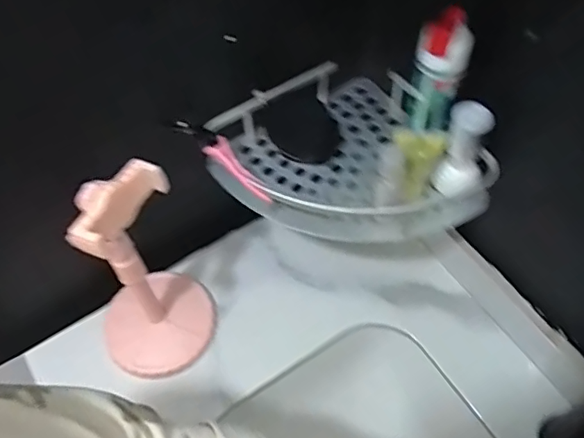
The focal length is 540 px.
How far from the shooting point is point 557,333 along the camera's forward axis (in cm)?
55.4

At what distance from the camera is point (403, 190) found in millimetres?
496

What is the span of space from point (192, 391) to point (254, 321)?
0.10 meters

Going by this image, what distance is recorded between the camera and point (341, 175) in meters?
0.56

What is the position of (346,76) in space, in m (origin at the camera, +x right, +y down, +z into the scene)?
(0.060, -0.158, 0.603)

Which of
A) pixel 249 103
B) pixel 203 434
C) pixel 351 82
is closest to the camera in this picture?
pixel 203 434

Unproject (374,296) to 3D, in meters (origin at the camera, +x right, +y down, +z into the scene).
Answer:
(0.099, 0.092, 0.649)

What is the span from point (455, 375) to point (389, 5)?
39.3cm

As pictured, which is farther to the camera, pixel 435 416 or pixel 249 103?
pixel 435 416

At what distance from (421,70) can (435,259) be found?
10.19 inches

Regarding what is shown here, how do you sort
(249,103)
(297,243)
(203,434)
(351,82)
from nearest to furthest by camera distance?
(203,434), (249,103), (351,82), (297,243)

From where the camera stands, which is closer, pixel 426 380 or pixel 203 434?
pixel 203 434

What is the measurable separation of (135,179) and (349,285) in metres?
0.33

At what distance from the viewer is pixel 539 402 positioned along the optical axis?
53.8 centimetres

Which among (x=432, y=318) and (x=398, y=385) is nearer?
(x=432, y=318)

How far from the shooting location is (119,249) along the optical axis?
471 mm

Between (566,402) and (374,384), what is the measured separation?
0.28 meters

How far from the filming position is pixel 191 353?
0.60m

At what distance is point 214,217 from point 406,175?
0.930 feet

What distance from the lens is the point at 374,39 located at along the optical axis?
1.839 ft

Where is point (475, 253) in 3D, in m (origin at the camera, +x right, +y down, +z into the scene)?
(0.209, 0.040, 0.617)

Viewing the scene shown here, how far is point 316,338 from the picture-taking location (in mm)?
621

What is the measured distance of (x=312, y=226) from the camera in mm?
533
